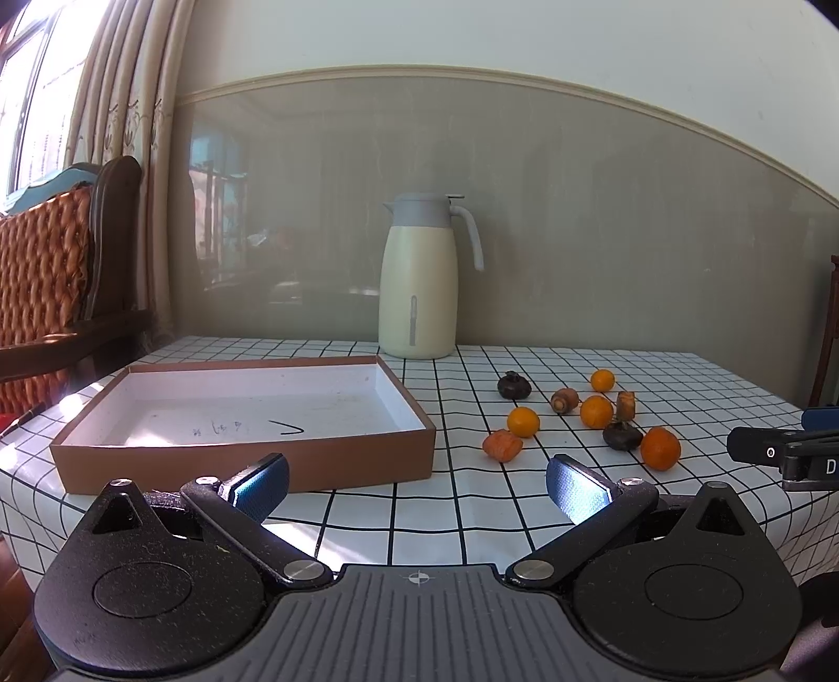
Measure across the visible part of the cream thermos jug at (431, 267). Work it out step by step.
Physical size: about 26.6 cm
Opposite edges: (426, 358), (436, 194)
Apparent size = sqrt((436 - 426)^2 + (358 - 194)^2) = 164 px
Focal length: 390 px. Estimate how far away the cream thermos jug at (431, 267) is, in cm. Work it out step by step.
Distance = focal length * physical size / apparent size = 390 * 26.6 / 164 = 63.3 cm
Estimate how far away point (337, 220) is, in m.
0.710
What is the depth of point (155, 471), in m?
0.239
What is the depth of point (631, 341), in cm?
77.2
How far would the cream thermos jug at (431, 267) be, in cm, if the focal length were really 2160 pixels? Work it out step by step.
Distance = focal length * physical size / apparent size = 2160 * 26.6 / 164 = 350.3 cm
